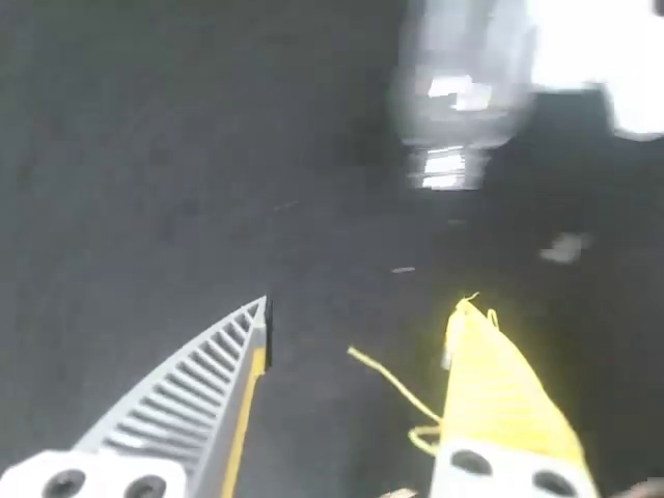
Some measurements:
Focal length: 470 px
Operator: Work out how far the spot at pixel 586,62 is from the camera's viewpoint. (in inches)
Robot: 7.4 inches.
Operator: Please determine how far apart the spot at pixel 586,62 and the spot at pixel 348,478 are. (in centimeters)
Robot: 20.2 centimeters.
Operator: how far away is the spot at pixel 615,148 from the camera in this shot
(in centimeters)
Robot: 19.3 centimeters.
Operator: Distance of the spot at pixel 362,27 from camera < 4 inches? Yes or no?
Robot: No.
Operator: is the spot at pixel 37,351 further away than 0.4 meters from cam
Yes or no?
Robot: No.
